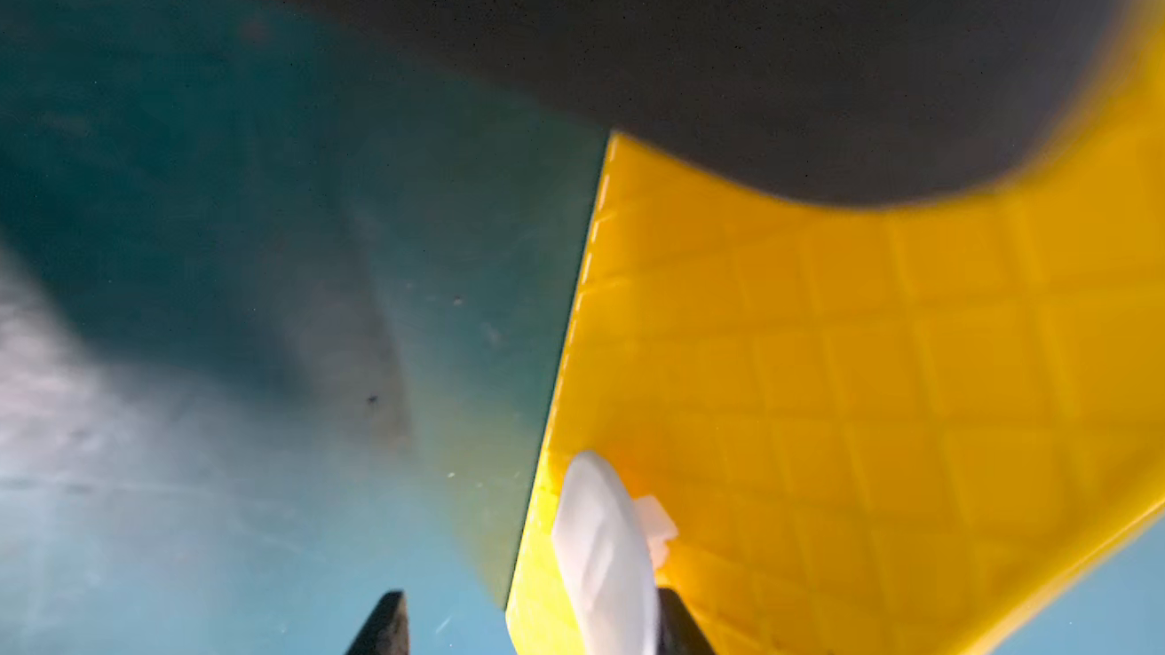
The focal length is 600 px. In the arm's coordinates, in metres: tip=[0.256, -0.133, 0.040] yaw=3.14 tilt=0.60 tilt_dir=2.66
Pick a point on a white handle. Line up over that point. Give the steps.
White handle: pixel (603, 587)
Spot straight below the gripper: (449, 440)
Gap right in the image ≈ 0.010 m
Gap up in the image ≈ -0.001 m
Image right, in the arm's axes = (cos(yaw), sin(yaw)) = (cos(3.14), sin(3.14)) = (-1.000, 0.002)
Image up, in the arm's axes = (-sin(yaw), cos(yaw)) = (-0.002, -1.000)
Move = gap right × image right + gap up × image up = 0.010 × (-1.000, 0.002) + (-0.001) × (-0.002, -1.000) = (-0.010, 0.001) m
Target = tip + move = (0.256, -0.133) + (-0.010, 0.001) = (0.246, -0.132) m
Length of the move = √((-0.010)² + 0.001²) = 0.010 m
Lined up to begin with (within 0.02 m)? 0.010 < 0.02, so yes
